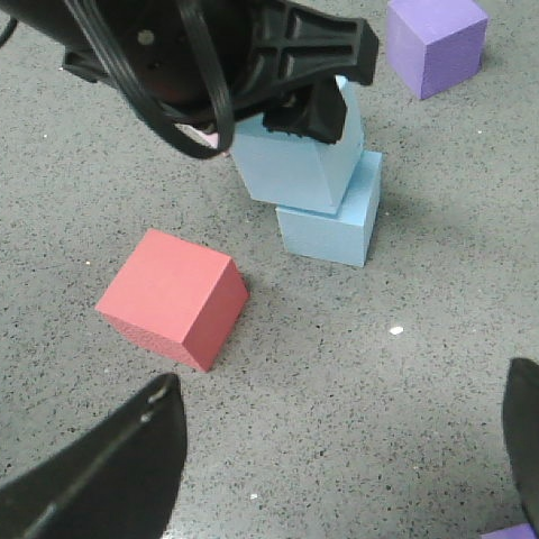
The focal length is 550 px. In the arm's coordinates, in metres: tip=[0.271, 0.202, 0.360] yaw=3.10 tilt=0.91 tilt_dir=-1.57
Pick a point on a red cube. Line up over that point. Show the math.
Red cube: pixel (176, 298)
Going straight down, the gripper lands at: (376, 528)
Gap right in the picture ≈ -0.113 m
Gap up in the picture ≈ 0.119 m
Picture right, in the arm's axes = (cos(yaw), sin(yaw)) = (cos(3.10), sin(3.10)) = (-0.999, 0.042)
Picture up, in the arm's axes = (-sin(yaw), cos(yaw)) = (-0.042, -0.999)
Move = gap right * picture right + gap up * picture up = -0.113 * (-0.999, 0.042) + 0.119 * (-0.042, -0.999) = (0.108, -0.124) m
Target = tip + move = (0.271, 0.202) + (0.108, -0.124) = (0.379, 0.078) m
Length of the move = sqrt(0.108^2 + (-0.124)^2) = 0.164 m
Lined up before the move (within 0.02 m)? 0.164 >= 0.02, so no
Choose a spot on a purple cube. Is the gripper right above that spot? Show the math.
Purple cube: pixel (436, 36)
Going straight down, the gripper lands at: (376, 528)
Gap right in the picture ≈ 0.063 m
Gap up in the picture ≈ 0.338 m
Picture right, in the arm's axes = (cos(yaw), sin(yaw)) = (cos(3.10), sin(3.10)) = (-0.999, 0.042)
Picture up, in the arm's axes = (-sin(yaw), cos(yaw)) = (-0.042, -0.999)
Move = gap right * picture right + gap up * picture up = 0.063 * (-0.999, 0.042) + 0.338 * (-0.042, -0.999) = (-0.077, -0.335) m
Target = tip + move = (0.271, 0.202) + (-0.077, -0.335) = (0.194, -0.133) m
Length of the move = sqrt((-0.077)^2 + (-0.335)^2) = 0.344 m
Lined up (within 0.02 m)? 0.344 >= 0.02, so no
